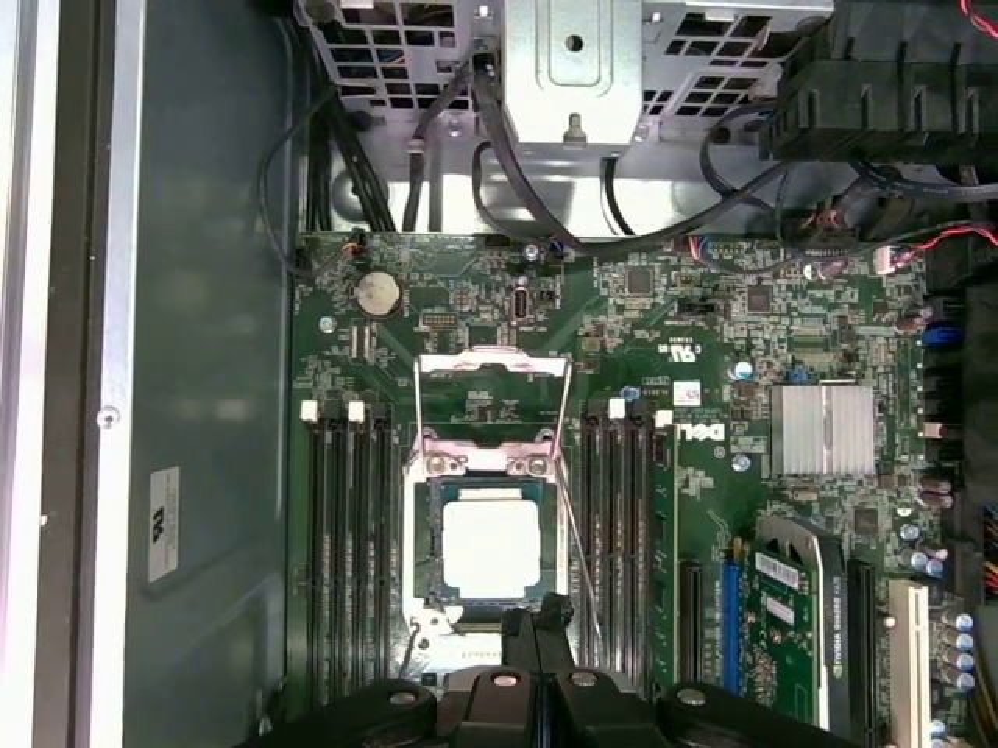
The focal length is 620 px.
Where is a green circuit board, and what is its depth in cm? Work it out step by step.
Pixel: (652, 328)
Endpoints: (613, 261), (613, 667)
Size in pixels = 667 - 261 = 406 px
Real size ~ 19.1 cm
Depth = focal length * real size / size in pixels = 620 * 19.1 / 406 = 29.2 cm
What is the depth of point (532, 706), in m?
0.099
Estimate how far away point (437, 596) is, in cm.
28.2
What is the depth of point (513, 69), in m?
0.213
